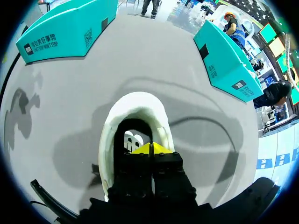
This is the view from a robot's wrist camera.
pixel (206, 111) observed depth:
245 mm
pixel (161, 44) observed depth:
284 mm
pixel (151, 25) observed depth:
321 mm
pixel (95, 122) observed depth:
162 mm
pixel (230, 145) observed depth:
240 mm
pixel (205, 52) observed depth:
307 mm
